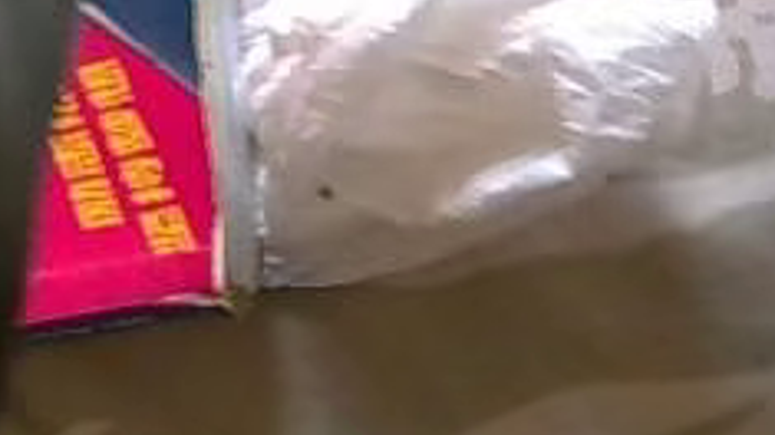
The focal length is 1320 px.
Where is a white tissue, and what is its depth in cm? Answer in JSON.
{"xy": [436, 93], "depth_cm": 16.4}
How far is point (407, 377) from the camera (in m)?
0.173
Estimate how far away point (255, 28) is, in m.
0.171
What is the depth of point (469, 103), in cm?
16.3
